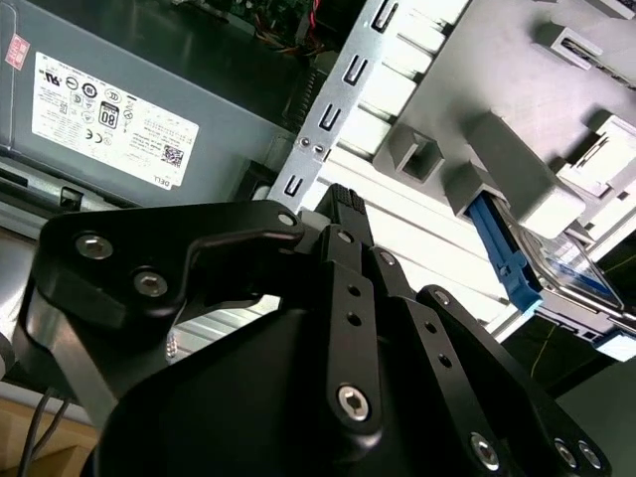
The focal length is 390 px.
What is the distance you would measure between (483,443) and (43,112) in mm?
227

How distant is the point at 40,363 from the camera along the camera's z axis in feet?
0.261

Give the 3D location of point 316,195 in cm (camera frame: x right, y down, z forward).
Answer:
(0.0, -4.1, 38.8)

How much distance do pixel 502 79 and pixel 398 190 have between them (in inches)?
4.98

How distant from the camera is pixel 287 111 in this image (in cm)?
20.8

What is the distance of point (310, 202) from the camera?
393 millimetres

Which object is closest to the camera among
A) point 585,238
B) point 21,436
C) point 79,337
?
point 79,337

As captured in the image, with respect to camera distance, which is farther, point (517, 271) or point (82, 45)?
point (517, 271)

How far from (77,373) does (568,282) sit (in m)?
0.285

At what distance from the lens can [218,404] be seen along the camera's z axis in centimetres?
6.2

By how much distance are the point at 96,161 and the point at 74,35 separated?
0.197 feet

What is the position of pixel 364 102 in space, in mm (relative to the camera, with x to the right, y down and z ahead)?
(41, -114, 336)

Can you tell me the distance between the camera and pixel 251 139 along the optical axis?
19.3 cm

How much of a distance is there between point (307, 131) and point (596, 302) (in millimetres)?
224

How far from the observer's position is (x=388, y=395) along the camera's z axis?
7.9 centimetres

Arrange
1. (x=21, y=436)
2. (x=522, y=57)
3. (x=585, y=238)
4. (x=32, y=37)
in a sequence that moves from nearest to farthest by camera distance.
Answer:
(x=32, y=37) < (x=522, y=57) < (x=585, y=238) < (x=21, y=436)

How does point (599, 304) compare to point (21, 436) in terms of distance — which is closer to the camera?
point (599, 304)

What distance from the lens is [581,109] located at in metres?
0.320

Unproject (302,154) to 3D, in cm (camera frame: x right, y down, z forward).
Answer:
(-0.7, -3.7, 18.0)

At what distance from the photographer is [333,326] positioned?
7.9cm

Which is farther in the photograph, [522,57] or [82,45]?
[522,57]

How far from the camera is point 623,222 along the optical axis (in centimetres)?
38.5

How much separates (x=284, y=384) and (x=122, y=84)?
0.559 feet
